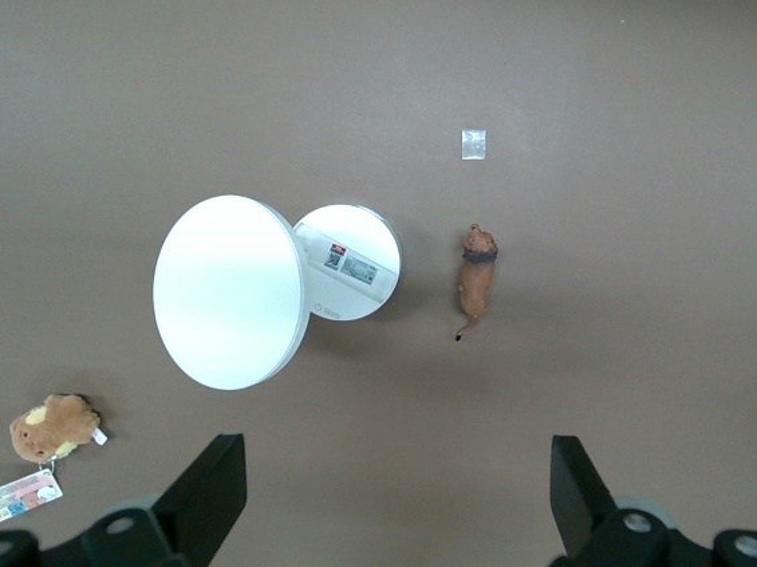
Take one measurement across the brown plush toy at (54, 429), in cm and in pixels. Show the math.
Real size ≈ 5.8 cm
Edges: (39, 406), (70, 452)
Apparent size = sqrt((70 - 39)^2 + (452 - 406)^2) = 55 px
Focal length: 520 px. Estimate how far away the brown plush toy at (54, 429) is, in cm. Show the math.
Depth = focal length * real size / apparent size = 520 * 5.8 / 55 = 54.8 cm
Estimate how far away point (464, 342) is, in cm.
56.1
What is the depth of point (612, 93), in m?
0.530
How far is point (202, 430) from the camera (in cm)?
57.5
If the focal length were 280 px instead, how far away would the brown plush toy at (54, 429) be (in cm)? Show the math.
Depth = focal length * real size / apparent size = 280 * 5.8 / 55 = 29.5 cm
